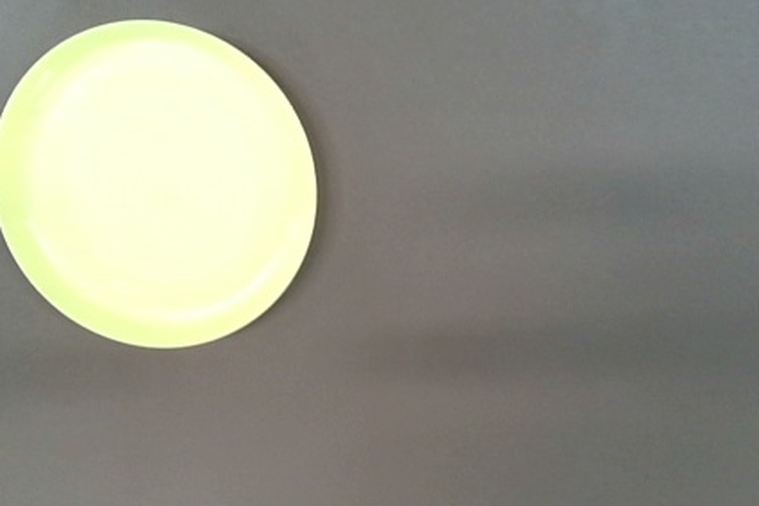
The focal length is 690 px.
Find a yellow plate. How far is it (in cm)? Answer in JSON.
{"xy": [156, 179], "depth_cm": 40.3}
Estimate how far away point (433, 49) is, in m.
0.380
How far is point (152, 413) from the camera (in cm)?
45.8
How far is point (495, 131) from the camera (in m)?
0.395
